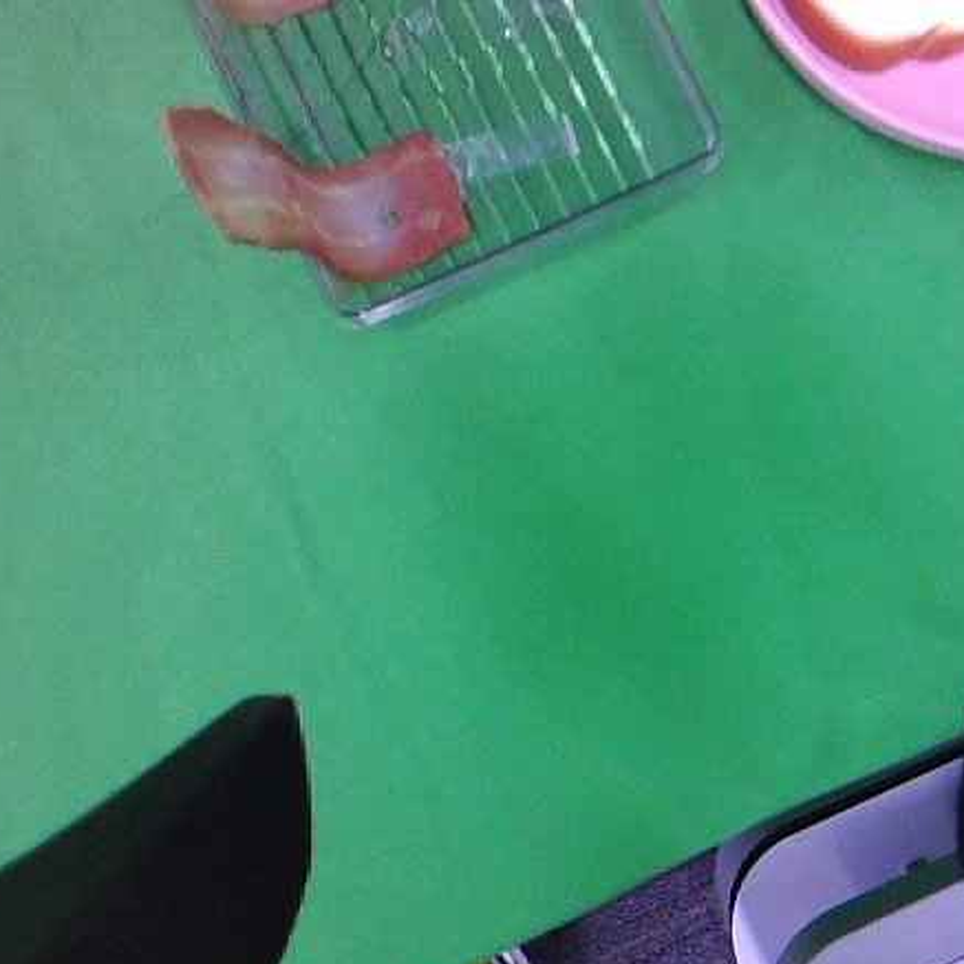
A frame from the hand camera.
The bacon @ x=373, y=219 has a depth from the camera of 37.6 centimeters.
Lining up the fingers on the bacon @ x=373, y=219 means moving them 8.5 centimeters left and 2.3 centimeters up.
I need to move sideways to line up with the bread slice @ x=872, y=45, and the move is 8.6 centimeters right.
